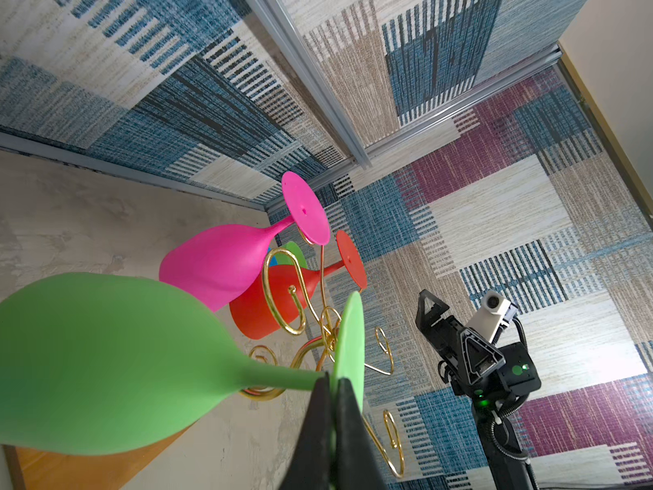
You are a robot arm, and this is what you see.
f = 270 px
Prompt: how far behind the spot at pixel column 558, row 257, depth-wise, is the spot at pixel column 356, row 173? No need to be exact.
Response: That's about 21 centimeters.

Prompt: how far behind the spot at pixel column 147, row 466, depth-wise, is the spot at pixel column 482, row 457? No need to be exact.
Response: That's about 38 centimeters.

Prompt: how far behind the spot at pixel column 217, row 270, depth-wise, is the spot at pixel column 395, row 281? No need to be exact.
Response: That's about 58 centimeters.

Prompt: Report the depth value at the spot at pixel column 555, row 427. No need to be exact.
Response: About 71 centimeters from the camera.

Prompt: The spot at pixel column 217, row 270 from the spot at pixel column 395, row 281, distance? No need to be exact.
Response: Approximately 67 centimeters.

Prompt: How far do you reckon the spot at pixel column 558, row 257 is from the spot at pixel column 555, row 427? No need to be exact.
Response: Looks like 41 centimeters.

